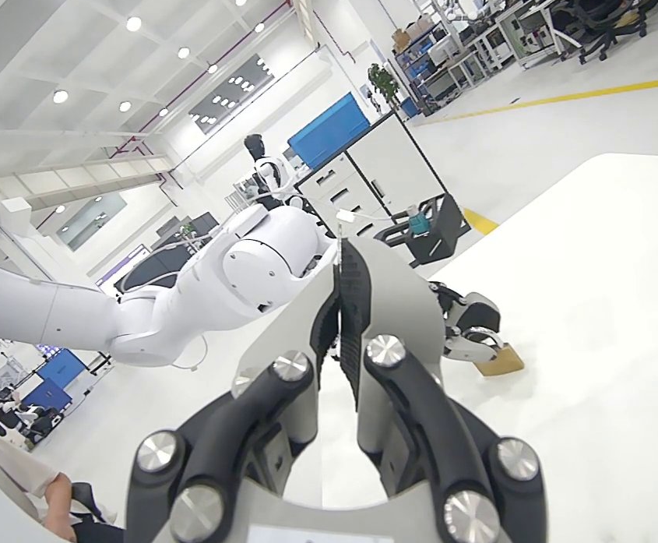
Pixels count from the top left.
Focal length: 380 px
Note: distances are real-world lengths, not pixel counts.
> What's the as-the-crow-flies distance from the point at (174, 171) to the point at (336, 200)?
461.3 centimetres
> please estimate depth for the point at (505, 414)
34.9 centimetres
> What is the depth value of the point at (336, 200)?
228.1 centimetres
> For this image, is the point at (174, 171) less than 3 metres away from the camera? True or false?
false
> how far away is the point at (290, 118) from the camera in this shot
601.3 centimetres
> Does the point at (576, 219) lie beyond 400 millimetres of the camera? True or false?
true
